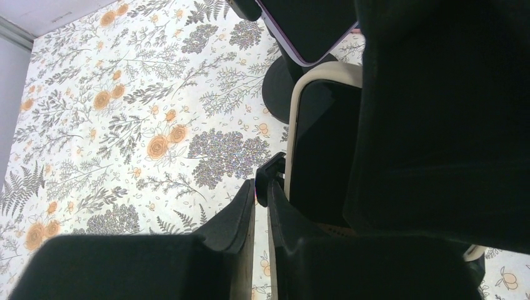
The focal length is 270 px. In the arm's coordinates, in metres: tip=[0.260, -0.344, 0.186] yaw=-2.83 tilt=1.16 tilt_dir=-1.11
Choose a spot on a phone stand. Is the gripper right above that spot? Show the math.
Phone stand: at (280, 84)
Going straight down, the gripper lands at: (262, 186)
Error right in the image ≈ -0.037 m (measured parallel to the ground, though from here the point appears right of the landing spot)
Error up in the image ≈ 0.163 m
Image right, in the arm's axes = (cos(yaw), sin(yaw)) = (cos(-2.83), sin(-2.83)) = (-0.952, -0.307)
Image up, in the arm's axes = (-sin(yaw), cos(yaw)) = (0.307, -0.952)
Move = error right × image right + error up × image up = -0.037 × (-0.952, -0.307) + 0.163 × (0.307, -0.952) = (0.085, -0.144) m
Target = tip + move = (0.260, -0.344) + (0.085, -0.144) = (0.345, -0.488) m
Length of the move = √(0.085² + (-0.144)²) = 0.167 m
Lined up (within 0.02 m)? 0.167 ≥ 0.02, so no
